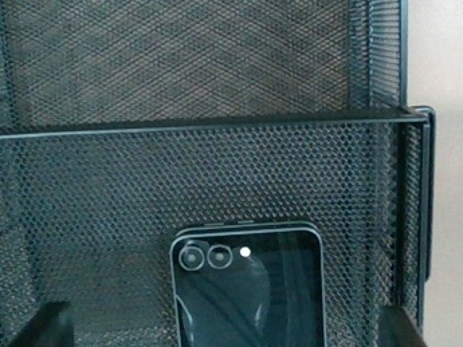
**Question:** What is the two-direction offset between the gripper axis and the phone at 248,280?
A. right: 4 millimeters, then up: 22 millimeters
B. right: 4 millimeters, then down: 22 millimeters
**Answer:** B.

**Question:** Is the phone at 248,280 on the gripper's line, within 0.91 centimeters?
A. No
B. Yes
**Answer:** A.

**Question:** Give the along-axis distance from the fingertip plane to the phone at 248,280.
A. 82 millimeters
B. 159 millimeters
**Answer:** A.

